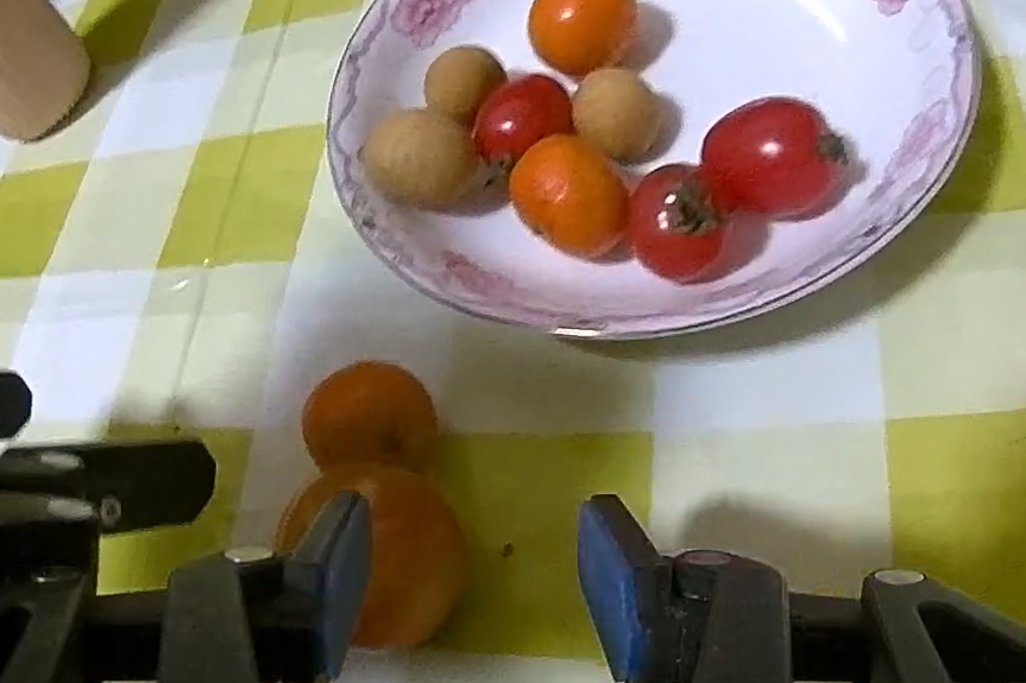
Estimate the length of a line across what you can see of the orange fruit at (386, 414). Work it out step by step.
Physical span ~ 3.3 cm
Edges: (302, 413), (435, 415)
Span in pixels = sqrt((435 - 302)**2 + (415 - 413)**2) = 133 px
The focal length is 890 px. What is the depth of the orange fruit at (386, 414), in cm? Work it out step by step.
Distance from the camera = focal length * physical span / span in pixels = 890 * 3.3 / 133 = 22.1 cm
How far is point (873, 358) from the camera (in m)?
0.201
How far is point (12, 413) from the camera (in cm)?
20.9
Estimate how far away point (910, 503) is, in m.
0.181
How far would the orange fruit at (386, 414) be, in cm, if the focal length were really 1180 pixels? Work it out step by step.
Distance from the camera = focal length * physical span / span in pixels = 1180 * 3.3 / 133 = 29.3 cm
